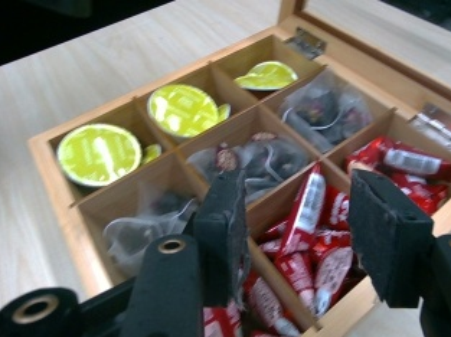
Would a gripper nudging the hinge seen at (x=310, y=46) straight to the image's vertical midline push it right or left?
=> Left.
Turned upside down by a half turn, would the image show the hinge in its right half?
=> No.
